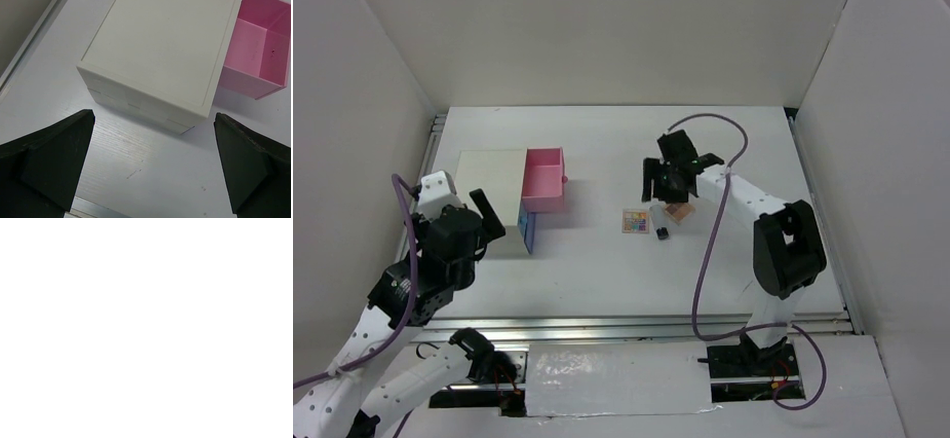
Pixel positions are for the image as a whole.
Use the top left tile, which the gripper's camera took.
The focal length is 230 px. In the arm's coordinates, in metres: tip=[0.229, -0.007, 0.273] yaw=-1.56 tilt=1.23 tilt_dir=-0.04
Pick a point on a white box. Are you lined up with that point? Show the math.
White box: pixel (162, 38)
Where the gripper would land, going straight down: (136, 151)
Gap right in the picture ≈ 0.020 m
Gap up in the picture ≈ 0.128 m
Picture right, in the arm's axes = (cos(yaw), sin(yaw)) = (cos(-1.56), sin(-1.56)) = (0.011, -1.000)
Picture up, in the arm's axes = (-sin(yaw), cos(yaw)) = (1.000, 0.011)
Move = gap right × picture right + gap up × picture up = 0.020 × (0.011, -1.000) + 0.128 × (1.000, 0.011) = (0.128, -0.019) m
Target = tip + move = (0.229, -0.007) + (0.128, -0.019) = (0.357, -0.026) m
Distance to move = √(0.128² + (-0.019)²) = 0.129 m
Lined up (within 0.02 m)? 0.129 ≥ 0.02, so no
